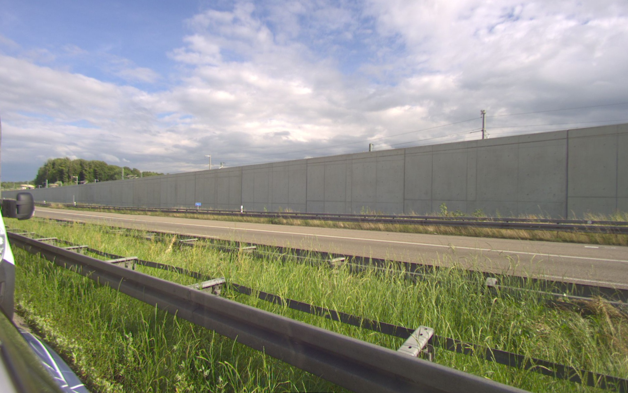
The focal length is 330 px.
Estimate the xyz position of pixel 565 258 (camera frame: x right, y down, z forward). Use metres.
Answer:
(7.46, 1.77, 9.48)

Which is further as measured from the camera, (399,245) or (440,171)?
(440,171)

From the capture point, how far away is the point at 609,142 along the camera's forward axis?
17.9 m

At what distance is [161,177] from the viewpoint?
5067 cm

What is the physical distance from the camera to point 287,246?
466 inches

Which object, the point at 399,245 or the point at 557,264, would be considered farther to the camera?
the point at 399,245

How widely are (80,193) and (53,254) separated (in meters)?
85.4

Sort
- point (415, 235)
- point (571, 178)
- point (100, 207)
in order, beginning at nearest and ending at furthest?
point (415, 235)
point (571, 178)
point (100, 207)

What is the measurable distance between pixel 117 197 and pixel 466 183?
2425 inches

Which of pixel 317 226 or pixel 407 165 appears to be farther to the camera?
pixel 407 165

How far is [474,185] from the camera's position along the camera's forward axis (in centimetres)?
2224

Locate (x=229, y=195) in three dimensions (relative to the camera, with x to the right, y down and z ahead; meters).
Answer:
(-9.72, -0.05, 39.66)

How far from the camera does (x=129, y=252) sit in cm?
703

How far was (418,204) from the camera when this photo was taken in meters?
24.7

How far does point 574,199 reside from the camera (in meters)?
18.8

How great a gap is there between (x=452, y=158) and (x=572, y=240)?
10.4 metres

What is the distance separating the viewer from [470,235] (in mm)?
16438

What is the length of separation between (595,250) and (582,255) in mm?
1713

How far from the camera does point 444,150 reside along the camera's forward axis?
23.5m

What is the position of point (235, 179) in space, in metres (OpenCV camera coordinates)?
(-8.80, -1.86, 38.94)

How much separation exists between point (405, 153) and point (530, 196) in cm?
874

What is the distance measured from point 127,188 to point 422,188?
53480mm

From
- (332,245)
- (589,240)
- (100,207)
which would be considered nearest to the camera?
(332,245)
